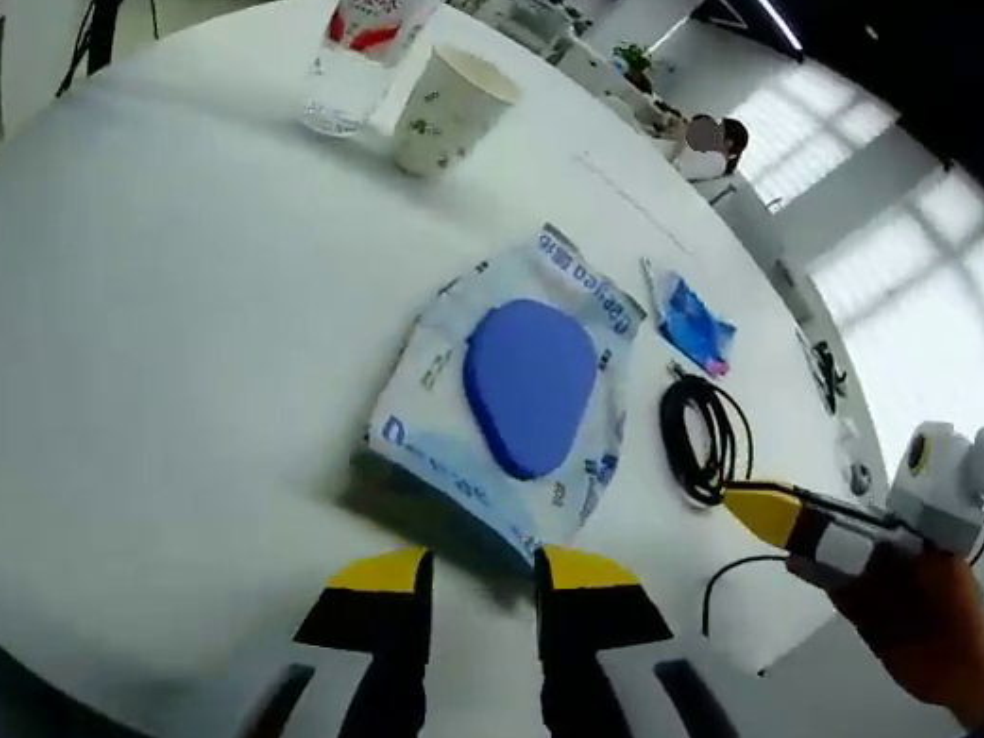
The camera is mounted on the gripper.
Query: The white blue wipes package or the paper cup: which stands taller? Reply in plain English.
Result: It's the paper cup.
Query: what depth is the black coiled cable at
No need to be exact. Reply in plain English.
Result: The black coiled cable sits about 27cm away.
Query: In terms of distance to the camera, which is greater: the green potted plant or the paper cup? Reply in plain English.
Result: That would be the green potted plant.
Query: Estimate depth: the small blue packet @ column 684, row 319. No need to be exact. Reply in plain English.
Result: Maybe 37cm.
